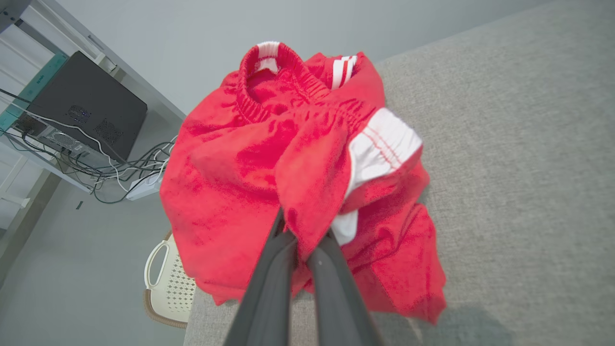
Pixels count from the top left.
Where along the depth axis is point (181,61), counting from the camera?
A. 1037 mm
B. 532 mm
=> B
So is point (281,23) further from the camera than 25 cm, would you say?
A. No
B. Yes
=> B
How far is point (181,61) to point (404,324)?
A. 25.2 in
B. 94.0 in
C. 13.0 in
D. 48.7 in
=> A
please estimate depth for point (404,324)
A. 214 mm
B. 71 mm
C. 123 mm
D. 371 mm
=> C
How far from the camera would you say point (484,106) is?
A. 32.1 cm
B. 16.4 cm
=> B
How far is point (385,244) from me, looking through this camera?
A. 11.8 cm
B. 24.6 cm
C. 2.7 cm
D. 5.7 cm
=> A
